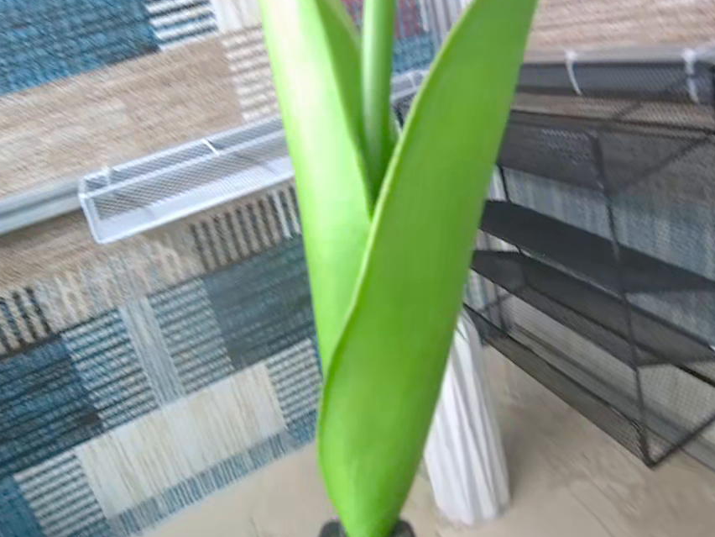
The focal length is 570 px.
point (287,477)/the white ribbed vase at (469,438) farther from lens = Point (287,477).
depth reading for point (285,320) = 79.6 centimetres.
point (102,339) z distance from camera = 70.7 centimetres.
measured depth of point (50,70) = 60.6 centimetres.
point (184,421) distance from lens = 77.9 centimetres.
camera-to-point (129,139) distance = 65.6 centimetres.
